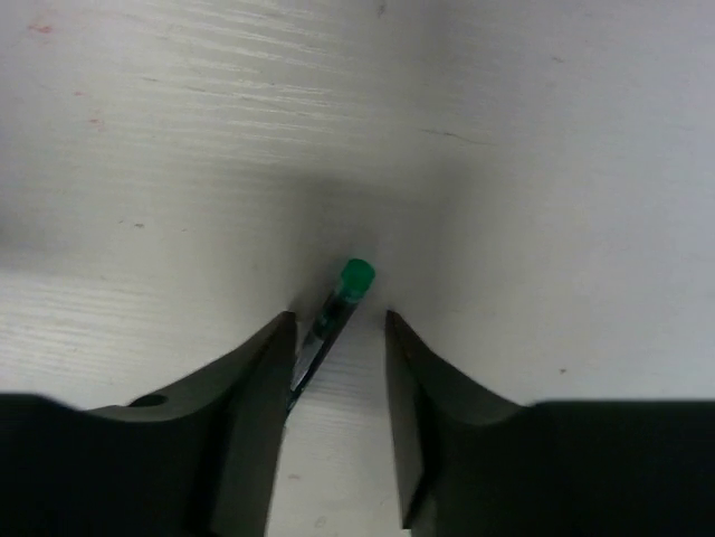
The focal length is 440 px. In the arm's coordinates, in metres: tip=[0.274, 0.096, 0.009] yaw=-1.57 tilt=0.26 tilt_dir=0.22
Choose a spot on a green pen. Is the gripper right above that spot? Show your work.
Green pen: pixel (335, 308)
Going straight down, the gripper lands at: (339, 323)
Offset right in the picture: about 0.000 m
Offset up in the picture: about 0.012 m
Picture right, in the arm's axes = (cos(yaw), sin(yaw)) = (cos(-1.57), sin(-1.57)) = (0.001, -1.000)
Picture up, in the arm's axes = (-sin(yaw), cos(yaw)) = (1.000, 0.001)
Move = offset right * picture right + offset up * picture up = 0.000 * (0.001, -1.000) + 0.012 * (1.000, 0.001) = (0.012, 0.000) m
Target = tip + move = (0.274, 0.096) + (0.012, 0.000) = (0.286, 0.096) m
Distance to move = sqrt(0.012^2 + 0.000^2) = 0.012 m
Lined up (within 0.02 m)? 0.012 < 0.02, so yes
